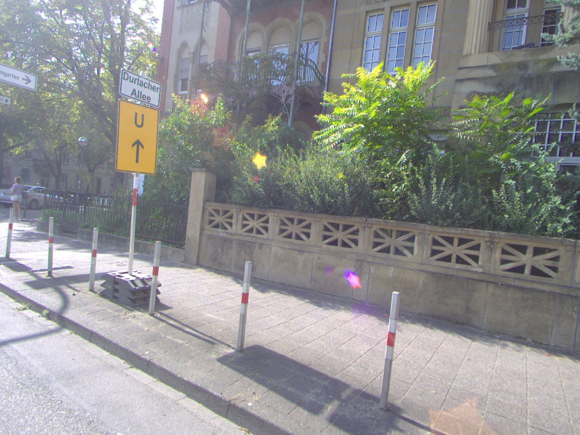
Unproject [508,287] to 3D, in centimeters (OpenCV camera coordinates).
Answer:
(303, 94, 494)

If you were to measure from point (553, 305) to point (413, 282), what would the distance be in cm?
179

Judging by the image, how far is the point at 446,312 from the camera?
5313 millimetres

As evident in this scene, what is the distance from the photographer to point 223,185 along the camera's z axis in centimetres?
853

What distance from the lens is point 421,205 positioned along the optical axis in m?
5.90

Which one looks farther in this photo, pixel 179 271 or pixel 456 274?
pixel 179 271

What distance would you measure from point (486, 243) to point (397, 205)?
59.2 inches

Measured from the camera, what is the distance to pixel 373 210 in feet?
21.5

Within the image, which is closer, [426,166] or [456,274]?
[456,274]

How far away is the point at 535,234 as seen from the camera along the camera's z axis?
4959 millimetres

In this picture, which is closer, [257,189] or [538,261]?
[538,261]

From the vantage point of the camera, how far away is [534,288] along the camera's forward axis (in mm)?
4829

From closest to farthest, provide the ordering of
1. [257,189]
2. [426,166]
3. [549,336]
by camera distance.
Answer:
[549,336], [426,166], [257,189]

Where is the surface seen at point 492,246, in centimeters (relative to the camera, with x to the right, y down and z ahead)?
(289, 40, 510)

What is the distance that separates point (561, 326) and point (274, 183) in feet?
16.4

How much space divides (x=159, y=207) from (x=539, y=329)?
783 centimetres

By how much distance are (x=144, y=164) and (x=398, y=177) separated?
4.15 meters

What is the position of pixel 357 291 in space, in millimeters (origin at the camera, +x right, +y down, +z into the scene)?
(1142, 1222, 6051)

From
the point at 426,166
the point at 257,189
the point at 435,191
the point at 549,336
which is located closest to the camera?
the point at 549,336

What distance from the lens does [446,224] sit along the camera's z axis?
213 inches

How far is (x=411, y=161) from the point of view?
22.0ft

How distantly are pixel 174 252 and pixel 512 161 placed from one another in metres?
6.96

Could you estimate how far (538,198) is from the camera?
17.9ft
